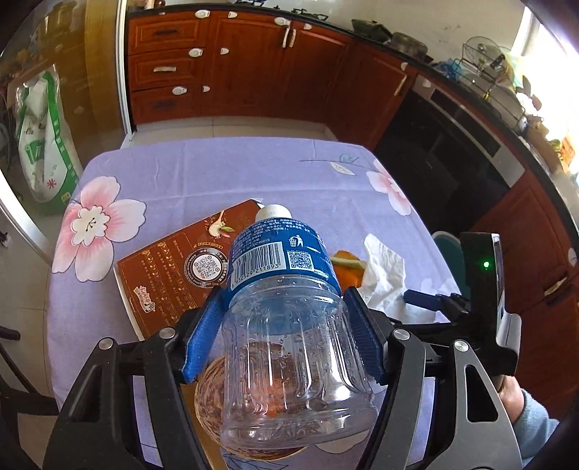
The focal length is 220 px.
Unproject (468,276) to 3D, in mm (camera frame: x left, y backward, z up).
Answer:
(-135, -119, -30)

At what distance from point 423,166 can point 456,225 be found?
0.278m

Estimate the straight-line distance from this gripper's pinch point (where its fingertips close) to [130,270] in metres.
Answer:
0.154

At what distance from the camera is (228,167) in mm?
319

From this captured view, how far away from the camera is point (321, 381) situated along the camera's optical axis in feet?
0.220

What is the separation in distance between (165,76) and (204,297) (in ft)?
3.966

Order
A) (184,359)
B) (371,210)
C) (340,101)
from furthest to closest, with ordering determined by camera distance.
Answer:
(340,101)
(371,210)
(184,359)

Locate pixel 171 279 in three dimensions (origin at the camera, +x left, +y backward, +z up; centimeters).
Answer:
(10.3, -18.4, -4.1)

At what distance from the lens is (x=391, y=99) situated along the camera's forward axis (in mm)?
817

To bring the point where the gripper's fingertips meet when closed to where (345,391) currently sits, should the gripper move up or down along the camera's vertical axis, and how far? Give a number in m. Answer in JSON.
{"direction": "down", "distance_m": 0.022}

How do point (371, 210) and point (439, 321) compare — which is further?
point (371, 210)

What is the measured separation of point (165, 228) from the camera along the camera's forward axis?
23.8cm

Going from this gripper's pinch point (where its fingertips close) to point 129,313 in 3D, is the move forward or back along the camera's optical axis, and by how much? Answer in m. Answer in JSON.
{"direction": "forward", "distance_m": 0.025}

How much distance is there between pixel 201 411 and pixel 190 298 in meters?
0.101

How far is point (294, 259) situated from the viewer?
0.102 m

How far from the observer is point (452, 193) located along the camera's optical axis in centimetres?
64.0

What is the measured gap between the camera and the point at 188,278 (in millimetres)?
189

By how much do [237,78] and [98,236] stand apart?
115.0 cm

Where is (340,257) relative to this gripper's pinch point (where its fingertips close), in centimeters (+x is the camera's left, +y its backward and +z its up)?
(-6.4, -10.9, 1.0)

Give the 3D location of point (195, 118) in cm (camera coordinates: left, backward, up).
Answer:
(51.4, -111.2, 69.2)

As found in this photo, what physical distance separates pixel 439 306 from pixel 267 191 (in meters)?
0.268

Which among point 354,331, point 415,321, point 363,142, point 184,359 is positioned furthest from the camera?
point 363,142

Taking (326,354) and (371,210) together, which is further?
(371,210)

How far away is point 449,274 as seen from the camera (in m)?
0.312

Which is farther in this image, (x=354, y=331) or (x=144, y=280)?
(x=144, y=280)

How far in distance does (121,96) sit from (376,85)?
1.329 m

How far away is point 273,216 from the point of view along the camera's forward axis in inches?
5.84
